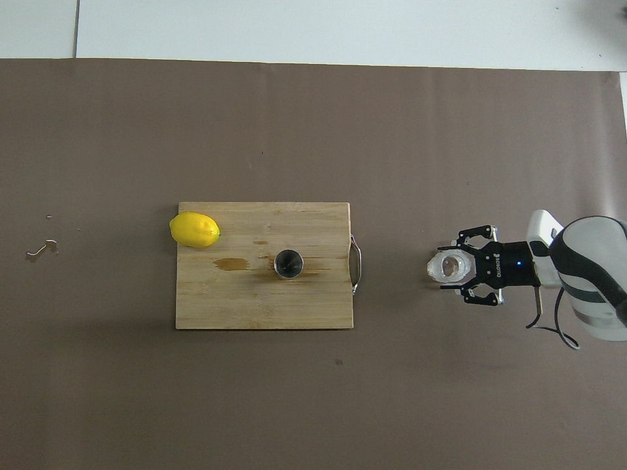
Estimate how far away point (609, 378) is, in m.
0.852
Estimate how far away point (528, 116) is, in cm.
92.7
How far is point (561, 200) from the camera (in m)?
0.893
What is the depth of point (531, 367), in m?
0.853
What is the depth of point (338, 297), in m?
0.849
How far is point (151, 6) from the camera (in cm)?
94.6
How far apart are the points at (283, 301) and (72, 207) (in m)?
0.453
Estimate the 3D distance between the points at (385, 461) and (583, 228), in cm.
52.7
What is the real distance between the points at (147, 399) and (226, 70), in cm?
66.8
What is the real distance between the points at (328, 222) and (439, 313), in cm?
27.5
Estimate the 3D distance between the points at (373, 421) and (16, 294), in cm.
71.7
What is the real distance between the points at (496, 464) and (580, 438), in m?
0.164
